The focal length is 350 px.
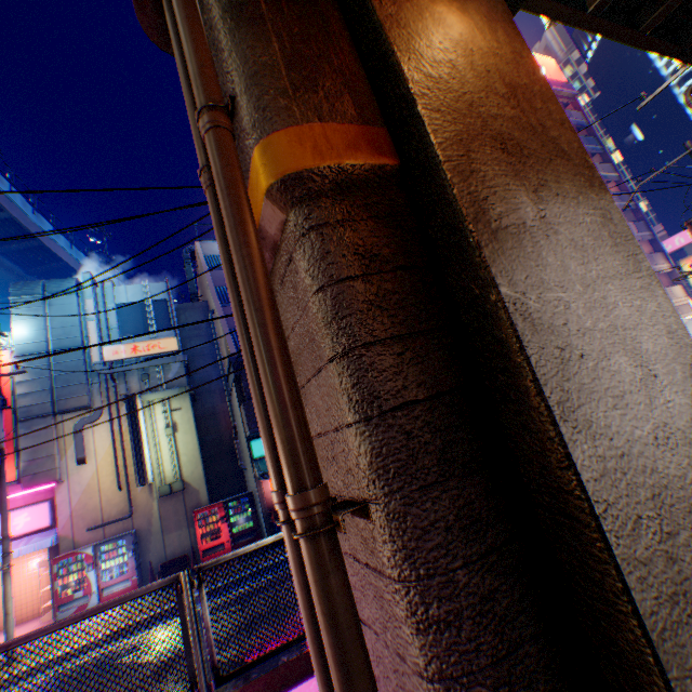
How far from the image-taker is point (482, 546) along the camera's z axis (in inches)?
68.2

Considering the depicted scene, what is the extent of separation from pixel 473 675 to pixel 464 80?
11.3 feet

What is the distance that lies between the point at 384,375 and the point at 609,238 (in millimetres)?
1892

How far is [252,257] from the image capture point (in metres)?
2.19

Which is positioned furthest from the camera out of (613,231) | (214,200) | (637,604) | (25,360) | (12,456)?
(12,456)

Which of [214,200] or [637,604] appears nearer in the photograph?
[637,604]

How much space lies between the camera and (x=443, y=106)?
2.21 m

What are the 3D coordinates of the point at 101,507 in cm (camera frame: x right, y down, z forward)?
(-925, 610, 1306)

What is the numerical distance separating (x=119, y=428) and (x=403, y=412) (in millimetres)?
15797

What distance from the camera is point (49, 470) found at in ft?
41.1

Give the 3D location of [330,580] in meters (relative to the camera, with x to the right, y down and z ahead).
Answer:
(-0.08, 1.18, 1.75)

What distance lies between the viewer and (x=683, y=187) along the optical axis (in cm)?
5597

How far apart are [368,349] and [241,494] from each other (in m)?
14.2

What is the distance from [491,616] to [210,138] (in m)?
3.29

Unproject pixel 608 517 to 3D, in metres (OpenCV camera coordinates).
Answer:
(1.19, 0.78, 1.57)

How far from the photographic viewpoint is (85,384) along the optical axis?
45.3 feet

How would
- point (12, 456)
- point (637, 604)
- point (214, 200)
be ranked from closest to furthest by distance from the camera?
point (637, 604) → point (214, 200) → point (12, 456)

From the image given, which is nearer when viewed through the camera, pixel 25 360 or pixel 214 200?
pixel 214 200

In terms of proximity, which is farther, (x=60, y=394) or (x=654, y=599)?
(x=60, y=394)

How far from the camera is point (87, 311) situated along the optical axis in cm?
1496

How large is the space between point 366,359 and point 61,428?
53.6 feet

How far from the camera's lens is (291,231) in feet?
7.41

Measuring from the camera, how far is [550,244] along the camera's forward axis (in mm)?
2115
